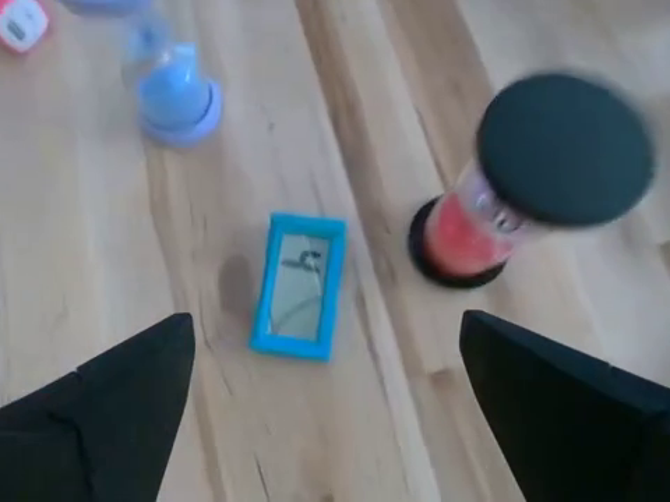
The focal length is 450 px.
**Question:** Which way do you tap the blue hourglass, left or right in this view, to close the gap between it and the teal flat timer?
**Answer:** right

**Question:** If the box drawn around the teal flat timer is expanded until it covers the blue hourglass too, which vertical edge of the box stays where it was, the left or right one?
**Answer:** right

